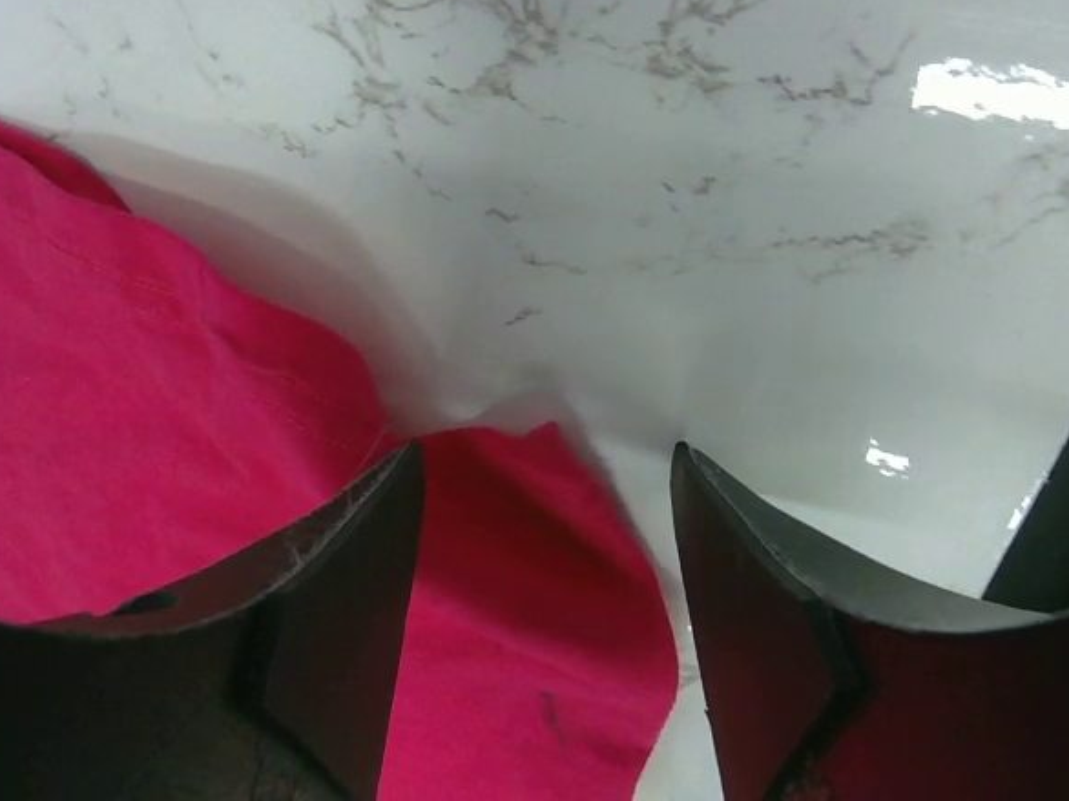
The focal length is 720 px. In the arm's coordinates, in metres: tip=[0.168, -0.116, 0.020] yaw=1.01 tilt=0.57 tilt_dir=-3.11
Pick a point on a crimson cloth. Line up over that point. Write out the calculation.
Crimson cloth: at (166, 416)
Going straight down, the gripper lands at: (560, 442)
Error right in the image ~ -0.109 m
Error up in the image ~ -0.008 m, after correcting for the viewing angle (in raw pixels, the point is above the landing spot)
Image right, in the arm's axes = (cos(yaw), sin(yaw)) = (cos(1.01), sin(1.01)) = (0.532, 0.847)
Image up, in the arm's axes = (-sin(yaw), cos(yaw)) = (-0.847, 0.532)
Move = error right * image right + error up * image up = -0.109 * (0.532, 0.847) + (-0.008) * (-0.847, 0.532) = (-0.051, -0.097) m
New position = tip + move = (0.168, -0.116) + (-0.051, -0.097) = (0.117, -0.213) m
Distance to move = sqrt((-0.051)**2 + (-0.097)**2) = 0.110 m
Lined up before moving (within 0.02 m)? 0.110 >= 0.02, so no
